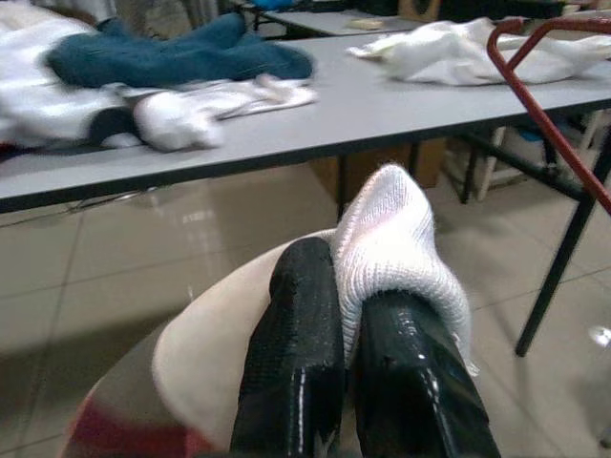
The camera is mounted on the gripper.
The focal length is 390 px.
depth of the surface at (382, 262)
[A] 41 millimetres
[B] 24 millimetres
[C] 69 millimetres
[D] 117 millimetres
[C] 69 millimetres
Find the distance between the surface at (319, 93) and the camera.
[A] 1082 millimetres
[B] 618 millimetres
[C] 1895 millimetres
[B] 618 millimetres
Based on this photo, what's the distance between the surface at (319, 93) and the surface at (25, 138)?
[A] 398 millimetres
[B] 211 millimetres
[A] 398 millimetres
Check which of the surface at (215, 133) and the surface at (389, 254) is farther from the camera.
[A] the surface at (215, 133)
[B] the surface at (389, 254)
[A] the surface at (215, 133)
